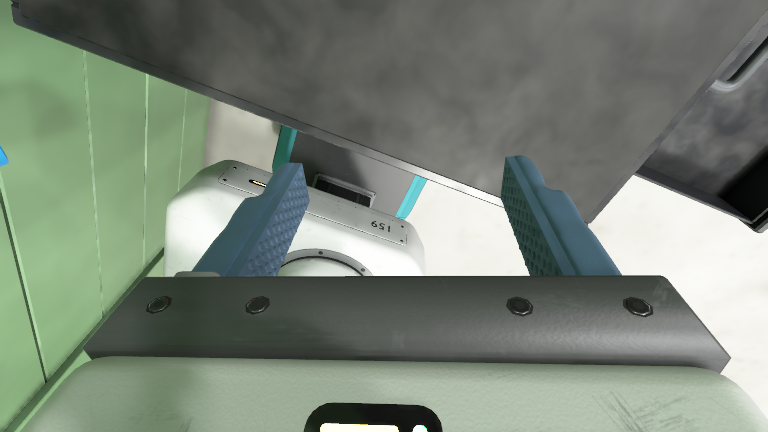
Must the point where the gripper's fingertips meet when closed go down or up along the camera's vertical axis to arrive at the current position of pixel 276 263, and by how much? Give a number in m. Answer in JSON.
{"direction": "down", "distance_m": 0.032}

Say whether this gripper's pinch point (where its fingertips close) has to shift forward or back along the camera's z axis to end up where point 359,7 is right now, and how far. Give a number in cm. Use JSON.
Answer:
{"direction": "forward", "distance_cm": 8.2}

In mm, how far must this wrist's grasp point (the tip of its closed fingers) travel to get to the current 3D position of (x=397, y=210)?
951

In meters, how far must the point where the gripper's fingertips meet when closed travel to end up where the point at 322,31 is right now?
0.151

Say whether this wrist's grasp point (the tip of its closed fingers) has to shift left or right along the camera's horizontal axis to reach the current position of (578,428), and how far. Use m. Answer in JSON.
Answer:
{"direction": "right", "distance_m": 0.018}

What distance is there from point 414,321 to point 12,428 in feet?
3.712

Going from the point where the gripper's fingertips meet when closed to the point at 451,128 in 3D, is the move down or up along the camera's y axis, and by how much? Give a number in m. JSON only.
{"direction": "up", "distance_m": 0.051}

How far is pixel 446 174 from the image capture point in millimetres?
309

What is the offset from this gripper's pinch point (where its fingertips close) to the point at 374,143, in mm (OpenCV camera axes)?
(-15, -42, 135)

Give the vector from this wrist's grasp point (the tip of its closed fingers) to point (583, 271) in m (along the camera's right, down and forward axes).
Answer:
(0.042, 0.030, -0.070)

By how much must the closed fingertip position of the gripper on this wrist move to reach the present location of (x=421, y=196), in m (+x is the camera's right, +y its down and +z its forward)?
(0.132, -0.057, 1.232)

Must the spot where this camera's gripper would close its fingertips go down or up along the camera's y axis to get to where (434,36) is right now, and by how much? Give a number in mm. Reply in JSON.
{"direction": "up", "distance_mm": 105}

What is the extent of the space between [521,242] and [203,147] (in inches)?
54.50

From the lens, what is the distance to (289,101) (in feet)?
0.927

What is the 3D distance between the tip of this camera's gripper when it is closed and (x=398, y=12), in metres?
0.144

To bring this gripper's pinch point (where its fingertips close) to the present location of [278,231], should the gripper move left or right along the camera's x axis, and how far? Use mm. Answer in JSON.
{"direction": "left", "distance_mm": 45}

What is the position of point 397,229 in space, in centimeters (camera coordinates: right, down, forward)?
(1.9, 1.9, 51.4)

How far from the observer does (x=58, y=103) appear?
0.614 metres

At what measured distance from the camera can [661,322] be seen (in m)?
0.064

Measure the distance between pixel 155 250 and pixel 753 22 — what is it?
1398mm
